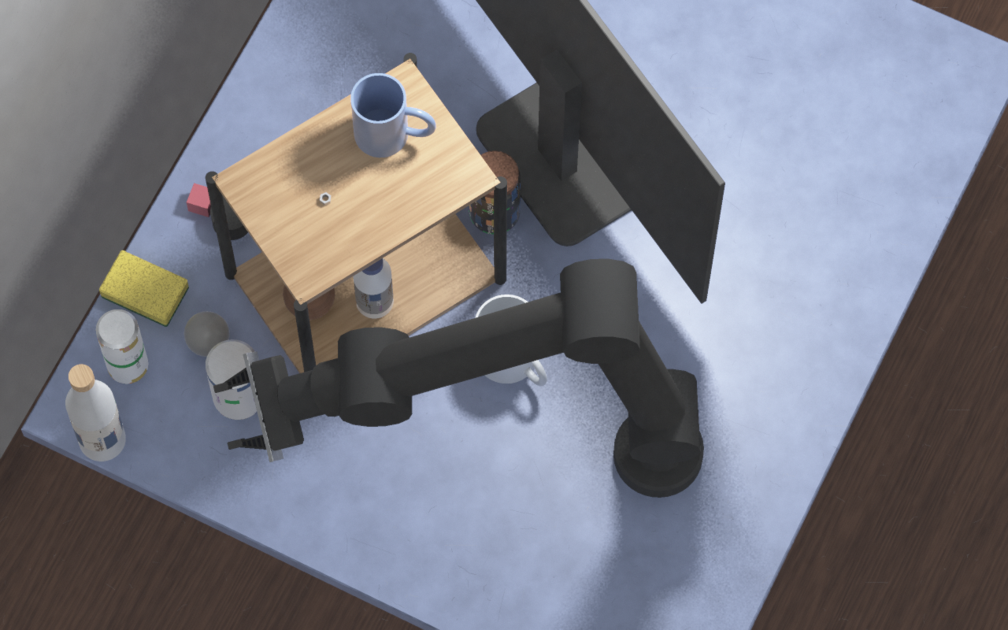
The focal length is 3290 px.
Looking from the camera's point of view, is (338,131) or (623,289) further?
(338,131)

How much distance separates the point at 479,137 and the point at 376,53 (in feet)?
0.615

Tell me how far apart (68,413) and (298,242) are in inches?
14.59

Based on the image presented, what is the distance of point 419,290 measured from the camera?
4.250m

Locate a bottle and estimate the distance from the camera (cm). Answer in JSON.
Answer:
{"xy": [374, 290], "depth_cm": 414.6}

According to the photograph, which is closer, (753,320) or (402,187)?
(402,187)

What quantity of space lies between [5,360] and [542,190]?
3.026ft

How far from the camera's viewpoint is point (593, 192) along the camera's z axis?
430.2 cm

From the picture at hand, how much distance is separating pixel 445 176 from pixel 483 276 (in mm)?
304

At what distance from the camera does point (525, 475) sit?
164.17 inches

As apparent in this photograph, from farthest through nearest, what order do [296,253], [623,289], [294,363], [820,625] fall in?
[820,625]
[294,363]
[296,253]
[623,289]

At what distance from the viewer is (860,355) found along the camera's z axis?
4.230 meters

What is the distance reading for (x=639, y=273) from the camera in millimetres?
4271

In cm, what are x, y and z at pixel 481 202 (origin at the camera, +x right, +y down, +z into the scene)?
(-2.9, -14.3, 419.9)

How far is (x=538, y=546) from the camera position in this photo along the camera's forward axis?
13.567 ft

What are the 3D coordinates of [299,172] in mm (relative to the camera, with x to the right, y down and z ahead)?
(-247, -173, 3983)

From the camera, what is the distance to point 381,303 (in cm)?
419.4

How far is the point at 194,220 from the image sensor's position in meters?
4.297
